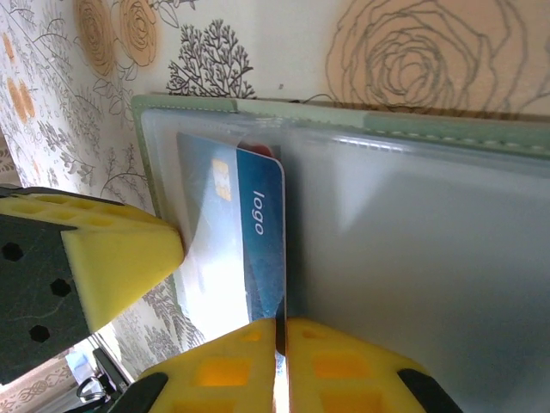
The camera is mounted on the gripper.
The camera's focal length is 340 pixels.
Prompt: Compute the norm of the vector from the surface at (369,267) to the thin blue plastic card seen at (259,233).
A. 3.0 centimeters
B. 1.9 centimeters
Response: A

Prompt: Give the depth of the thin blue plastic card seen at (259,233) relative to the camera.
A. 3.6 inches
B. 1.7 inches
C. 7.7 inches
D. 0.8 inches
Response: A

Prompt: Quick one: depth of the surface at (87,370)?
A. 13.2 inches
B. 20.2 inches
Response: B

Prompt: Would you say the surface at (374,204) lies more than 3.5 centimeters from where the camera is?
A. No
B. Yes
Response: B

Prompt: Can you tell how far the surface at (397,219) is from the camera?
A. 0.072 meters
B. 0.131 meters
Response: A

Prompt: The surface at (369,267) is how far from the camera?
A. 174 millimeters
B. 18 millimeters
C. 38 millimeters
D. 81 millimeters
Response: D

